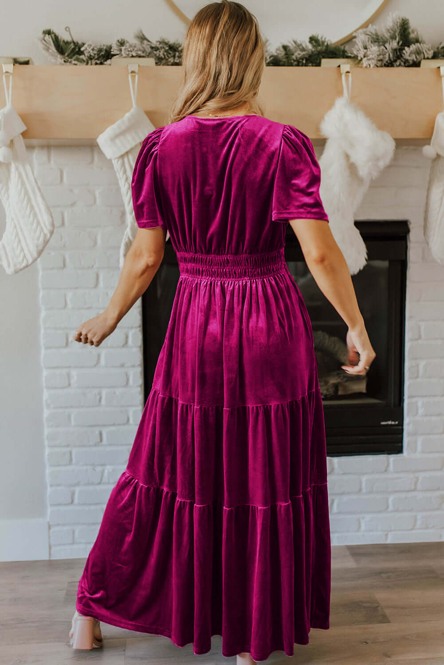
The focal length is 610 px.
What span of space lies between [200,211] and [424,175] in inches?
41.0

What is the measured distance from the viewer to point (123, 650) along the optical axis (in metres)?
1.58

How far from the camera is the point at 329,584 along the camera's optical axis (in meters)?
1.53

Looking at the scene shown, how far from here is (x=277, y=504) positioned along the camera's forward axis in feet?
4.44

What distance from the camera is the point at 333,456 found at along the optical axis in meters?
2.11

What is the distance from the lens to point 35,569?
6.52 feet

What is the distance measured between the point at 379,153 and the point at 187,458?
976mm

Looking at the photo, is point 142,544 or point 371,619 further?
point 371,619

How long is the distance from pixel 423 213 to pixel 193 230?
97 centimetres

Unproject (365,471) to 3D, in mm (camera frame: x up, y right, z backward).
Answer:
(-481, 498, -2117)

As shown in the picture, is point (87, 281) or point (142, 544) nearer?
point (142, 544)

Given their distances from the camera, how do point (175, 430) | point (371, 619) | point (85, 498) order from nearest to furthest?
point (175, 430), point (371, 619), point (85, 498)

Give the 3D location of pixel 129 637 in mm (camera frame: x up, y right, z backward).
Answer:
(-819, -247, -1637)

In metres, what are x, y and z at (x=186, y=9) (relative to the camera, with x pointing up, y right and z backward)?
(0.99, -0.11, -1.87)

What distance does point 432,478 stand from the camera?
7.02 ft

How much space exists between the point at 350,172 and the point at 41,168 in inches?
36.7

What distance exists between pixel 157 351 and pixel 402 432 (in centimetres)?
89

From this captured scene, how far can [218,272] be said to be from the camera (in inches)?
52.4

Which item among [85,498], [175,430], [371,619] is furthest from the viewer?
[85,498]

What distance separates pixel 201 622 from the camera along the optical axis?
1.40 meters

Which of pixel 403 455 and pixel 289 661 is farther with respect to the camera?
pixel 403 455

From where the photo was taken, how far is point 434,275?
2033 millimetres

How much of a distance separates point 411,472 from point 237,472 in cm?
102
